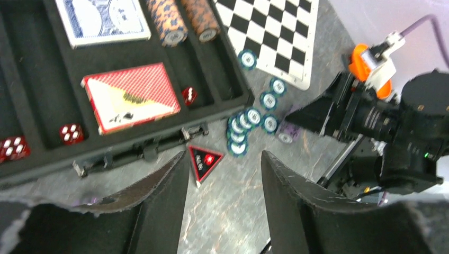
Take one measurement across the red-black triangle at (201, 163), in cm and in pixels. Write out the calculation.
True span ~ 5.0 cm
Edges: (197, 181), (206, 148)
Span in the image = sqrt((206 - 197)**2 + (181 - 148)**2) = 34 px
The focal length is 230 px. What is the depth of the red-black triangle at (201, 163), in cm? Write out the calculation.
Depth = focal length * true span / span in the image = 230 * 5.0 / 34 = 33.8 cm
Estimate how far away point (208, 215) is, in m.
0.348
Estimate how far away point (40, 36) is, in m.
0.264
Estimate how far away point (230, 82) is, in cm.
35.9
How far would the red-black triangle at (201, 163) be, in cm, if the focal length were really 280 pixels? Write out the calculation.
Depth = focal length * true span / span in the image = 280 * 5.0 / 34 = 41.2 cm
